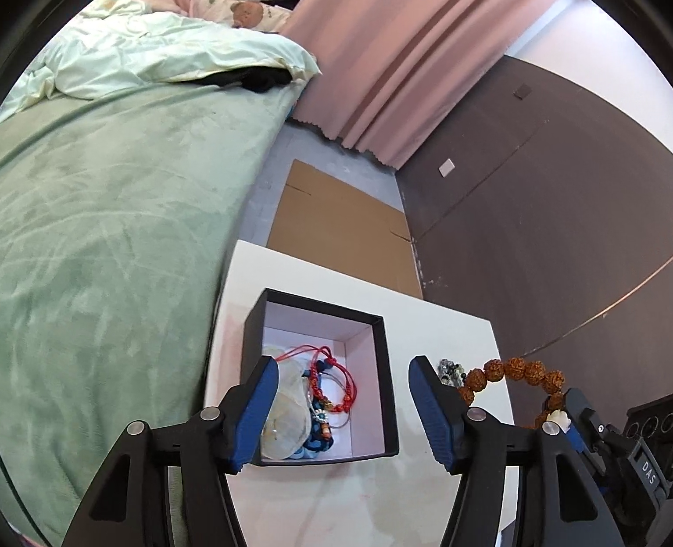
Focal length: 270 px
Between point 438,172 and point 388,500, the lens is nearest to point 388,500.
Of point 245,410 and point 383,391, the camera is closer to point 245,410.
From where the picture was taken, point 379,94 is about 1.22m away.
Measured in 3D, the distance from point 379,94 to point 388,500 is 1.59m.
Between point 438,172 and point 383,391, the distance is 1.39m.
